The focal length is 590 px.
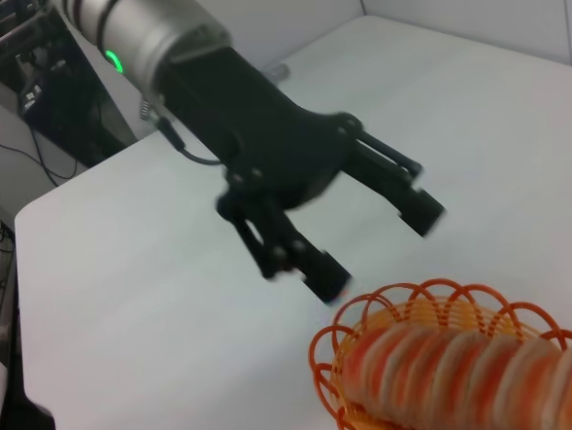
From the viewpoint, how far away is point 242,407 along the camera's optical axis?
0.48 meters

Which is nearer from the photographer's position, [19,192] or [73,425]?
[73,425]

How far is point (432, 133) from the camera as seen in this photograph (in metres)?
0.66

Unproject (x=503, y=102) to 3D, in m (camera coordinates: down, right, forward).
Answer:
(-0.124, 0.240, 0.652)

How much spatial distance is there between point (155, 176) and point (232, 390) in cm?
45.0

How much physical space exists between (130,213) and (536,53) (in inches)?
21.81

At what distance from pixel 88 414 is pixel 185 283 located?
0.525 feet

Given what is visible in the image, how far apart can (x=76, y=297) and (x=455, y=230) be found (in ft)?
1.46

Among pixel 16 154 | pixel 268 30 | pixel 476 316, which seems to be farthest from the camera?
pixel 16 154

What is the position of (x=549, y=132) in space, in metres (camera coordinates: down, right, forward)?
(-0.080, 0.258, 0.579)

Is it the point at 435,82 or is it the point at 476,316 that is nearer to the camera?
the point at 476,316

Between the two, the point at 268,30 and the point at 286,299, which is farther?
the point at 268,30

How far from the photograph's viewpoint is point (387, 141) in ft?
2.25

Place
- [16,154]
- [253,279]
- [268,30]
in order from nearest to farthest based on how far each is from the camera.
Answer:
[253,279] → [268,30] → [16,154]

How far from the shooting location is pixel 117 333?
62.1 cm

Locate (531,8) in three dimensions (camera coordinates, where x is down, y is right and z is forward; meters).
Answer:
(-0.231, 0.274, 0.662)

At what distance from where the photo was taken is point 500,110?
2.107ft

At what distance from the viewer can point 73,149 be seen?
1.95m

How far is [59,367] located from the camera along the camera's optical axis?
0.62m

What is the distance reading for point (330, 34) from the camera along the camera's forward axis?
3.392 ft

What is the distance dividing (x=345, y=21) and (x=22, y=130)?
51.20 inches

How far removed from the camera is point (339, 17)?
1.03 meters

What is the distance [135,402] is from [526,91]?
0.51m
